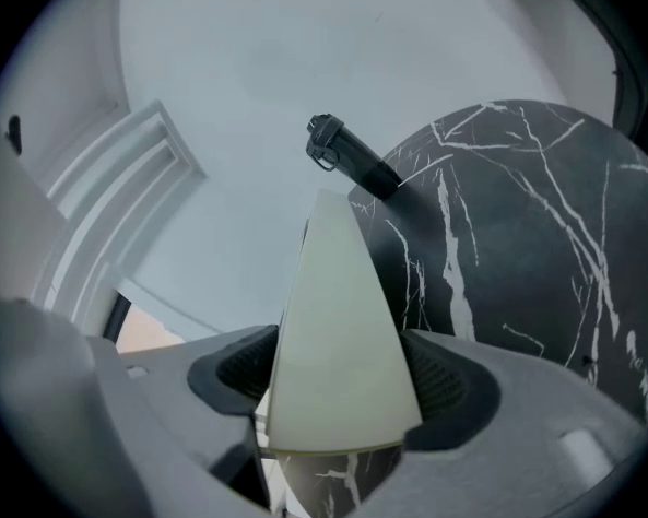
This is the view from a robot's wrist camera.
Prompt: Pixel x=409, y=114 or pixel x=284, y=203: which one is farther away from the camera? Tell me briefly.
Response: Depth comparison of pixel x=409, y=114 and pixel x=284, y=203: the farther is pixel x=284, y=203.

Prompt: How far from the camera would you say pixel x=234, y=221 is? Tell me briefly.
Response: The distance between the lens and pixel x=234, y=221 is 1180 mm.

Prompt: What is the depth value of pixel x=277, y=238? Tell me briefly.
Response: Pixel x=277, y=238 appears at a camera distance of 1289 mm.

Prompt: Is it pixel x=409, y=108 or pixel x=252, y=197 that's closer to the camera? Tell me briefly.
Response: Of pixel x=252, y=197 and pixel x=409, y=108, the one nearer the lens is pixel x=409, y=108.

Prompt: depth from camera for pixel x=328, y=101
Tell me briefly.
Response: The range from the camera to pixel x=328, y=101 is 473 mm.

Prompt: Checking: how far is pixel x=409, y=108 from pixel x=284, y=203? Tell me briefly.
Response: Pixel x=409, y=108 and pixel x=284, y=203 are 908 mm apart.

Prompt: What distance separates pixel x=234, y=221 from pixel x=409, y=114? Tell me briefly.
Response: In the real scene, pixel x=234, y=221 and pixel x=409, y=114 are separated by 1265 mm, point to point.

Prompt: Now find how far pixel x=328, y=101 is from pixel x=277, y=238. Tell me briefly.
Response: A straight line from pixel x=277, y=238 to pixel x=328, y=101 would be 1000 mm long.

